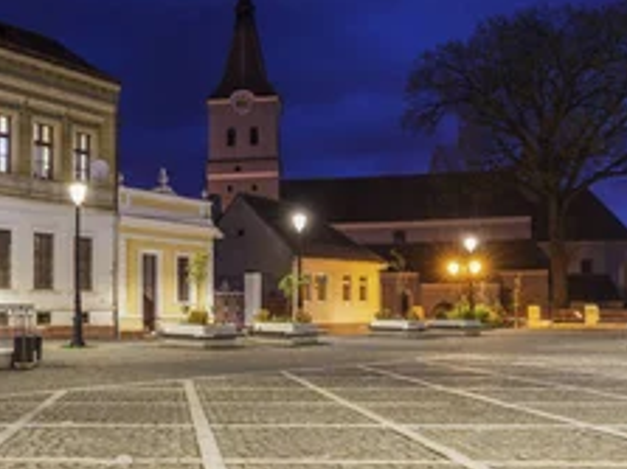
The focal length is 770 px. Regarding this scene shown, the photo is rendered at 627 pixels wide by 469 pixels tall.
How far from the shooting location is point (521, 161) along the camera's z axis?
43.5m

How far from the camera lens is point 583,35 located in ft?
132

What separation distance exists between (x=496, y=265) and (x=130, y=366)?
50.6 meters

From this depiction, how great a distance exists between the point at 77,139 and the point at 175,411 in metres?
22.0

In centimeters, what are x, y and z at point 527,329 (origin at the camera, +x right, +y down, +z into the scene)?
(1042, 507, 4342)

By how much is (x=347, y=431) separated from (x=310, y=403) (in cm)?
253

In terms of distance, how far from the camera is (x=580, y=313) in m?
51.1

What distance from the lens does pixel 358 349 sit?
24585mm

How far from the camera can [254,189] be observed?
62.1 meters

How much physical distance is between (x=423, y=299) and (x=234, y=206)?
21.0 metres

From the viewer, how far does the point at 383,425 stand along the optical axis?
8.97 m

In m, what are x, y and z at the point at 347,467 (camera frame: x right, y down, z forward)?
(0.24, 1.93, 6.50)

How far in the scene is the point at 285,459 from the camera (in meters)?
6.71

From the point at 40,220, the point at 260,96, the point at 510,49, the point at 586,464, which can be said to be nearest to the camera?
the point at 586,464

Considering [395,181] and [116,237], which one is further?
[395,181]

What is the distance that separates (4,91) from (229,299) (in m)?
18.4

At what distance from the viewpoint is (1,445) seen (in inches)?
266

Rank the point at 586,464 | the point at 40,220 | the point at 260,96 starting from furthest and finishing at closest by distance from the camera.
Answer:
the point at 260,96 → the point at 40,220 → the point at 586,464

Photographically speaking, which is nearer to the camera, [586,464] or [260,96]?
[586,464]

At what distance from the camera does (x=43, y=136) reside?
91.4 feet

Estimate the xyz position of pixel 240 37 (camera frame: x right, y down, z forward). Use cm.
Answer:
(-653, -1640, 6607)

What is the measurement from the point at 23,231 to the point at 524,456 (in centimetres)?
2228
